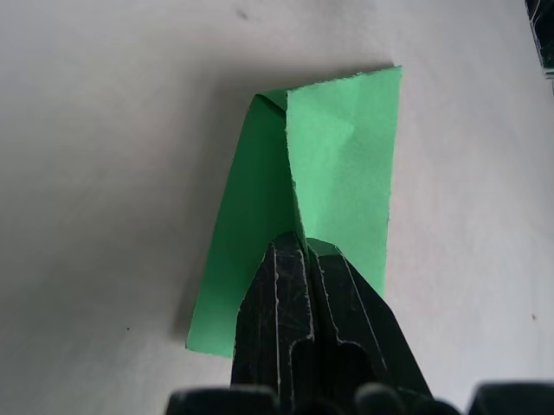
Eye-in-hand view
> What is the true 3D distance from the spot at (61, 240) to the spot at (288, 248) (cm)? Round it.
About 5 centimetres apart.
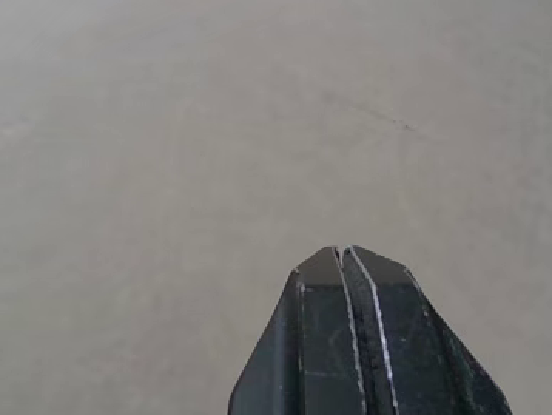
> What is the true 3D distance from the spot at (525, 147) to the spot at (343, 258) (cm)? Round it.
About 13 centimetres apart.
